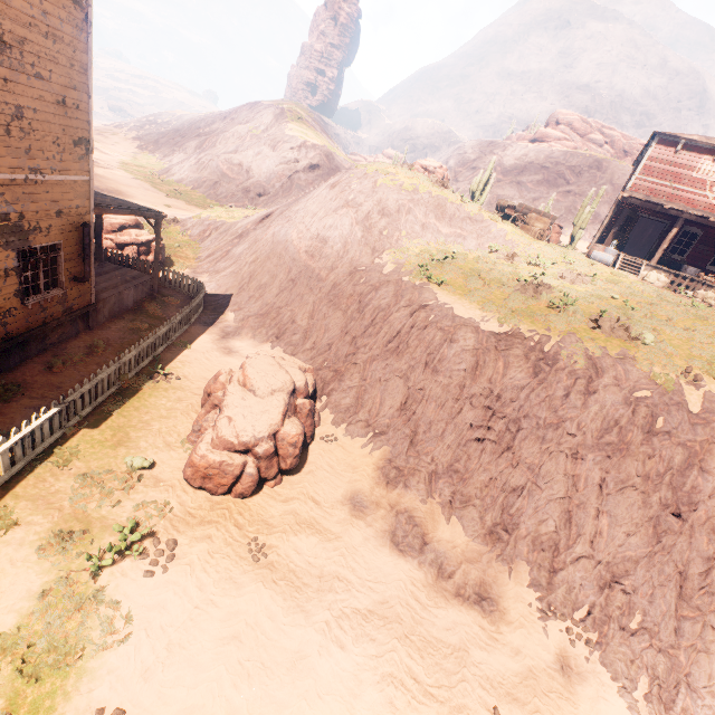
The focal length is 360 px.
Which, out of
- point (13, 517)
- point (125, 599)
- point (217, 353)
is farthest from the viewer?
point (217, 353)

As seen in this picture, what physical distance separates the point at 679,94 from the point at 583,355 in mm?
108764

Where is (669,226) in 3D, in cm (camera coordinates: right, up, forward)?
(1765, 742, 2020)

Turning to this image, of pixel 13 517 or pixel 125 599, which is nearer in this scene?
pixel 125 599

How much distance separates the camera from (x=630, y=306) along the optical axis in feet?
44.3

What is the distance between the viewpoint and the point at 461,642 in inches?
283

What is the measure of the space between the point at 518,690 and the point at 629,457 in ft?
18.9

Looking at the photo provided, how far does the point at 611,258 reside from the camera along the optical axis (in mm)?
19031

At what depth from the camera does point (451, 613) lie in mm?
7625

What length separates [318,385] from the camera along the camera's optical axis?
1292 cm

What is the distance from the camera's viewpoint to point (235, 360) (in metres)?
13.7

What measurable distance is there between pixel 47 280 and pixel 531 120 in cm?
9403

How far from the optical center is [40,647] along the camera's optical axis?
518cm

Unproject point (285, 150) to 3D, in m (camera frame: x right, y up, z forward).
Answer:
(-8.45, 24.29, 41.91)

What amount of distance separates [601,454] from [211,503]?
31.6 ft

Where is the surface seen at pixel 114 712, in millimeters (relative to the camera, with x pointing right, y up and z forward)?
(-3332, -4864, 4902)

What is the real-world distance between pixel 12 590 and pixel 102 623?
160 centimetres

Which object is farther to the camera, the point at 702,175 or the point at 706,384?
the point at 702,175

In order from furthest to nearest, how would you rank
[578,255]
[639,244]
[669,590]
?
1. [639,244]
2. [578,255]
3. [669,590]

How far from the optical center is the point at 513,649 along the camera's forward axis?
7.38 meters

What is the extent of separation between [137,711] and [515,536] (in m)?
8.31

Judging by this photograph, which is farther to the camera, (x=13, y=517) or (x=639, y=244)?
(x=639, y=244)

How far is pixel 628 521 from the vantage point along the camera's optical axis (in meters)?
8.50
